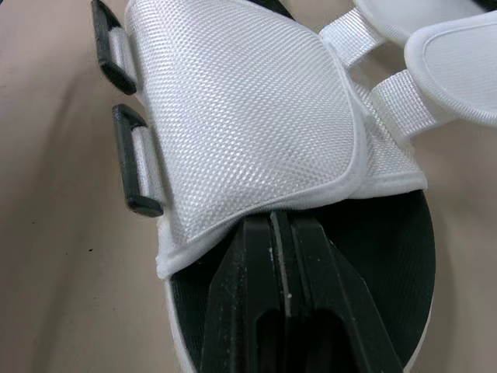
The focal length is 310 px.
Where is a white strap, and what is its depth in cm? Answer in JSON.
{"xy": [351, 36], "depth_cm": 13.9}
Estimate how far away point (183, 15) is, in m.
0.113
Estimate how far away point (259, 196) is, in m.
0.081
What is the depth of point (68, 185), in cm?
17.2
